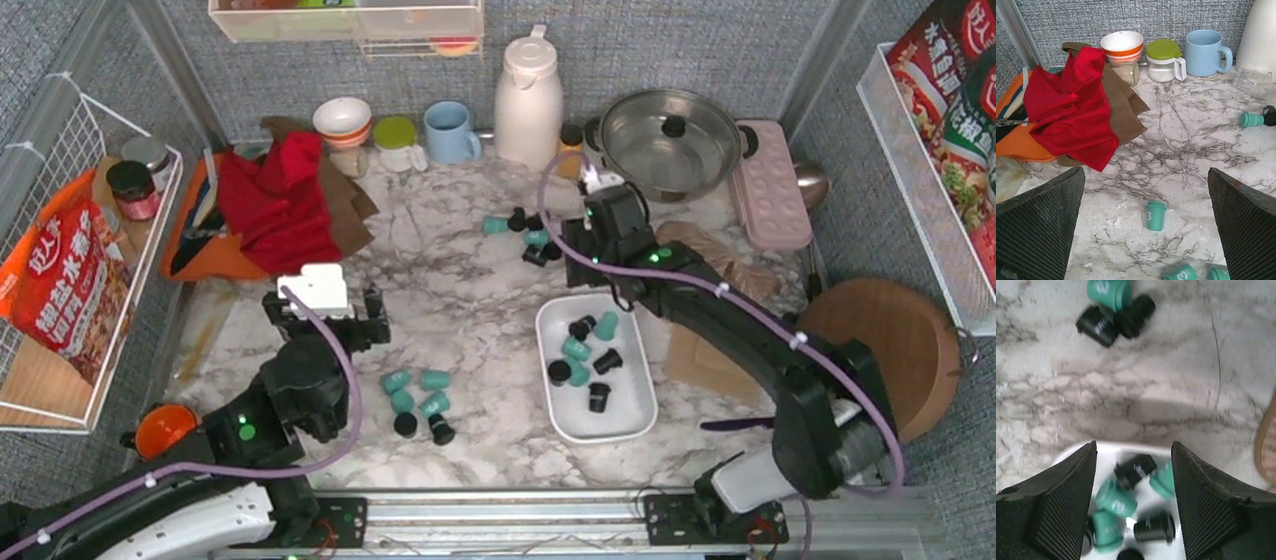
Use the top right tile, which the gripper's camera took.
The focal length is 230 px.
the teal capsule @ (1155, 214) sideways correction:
Right 0.8 in
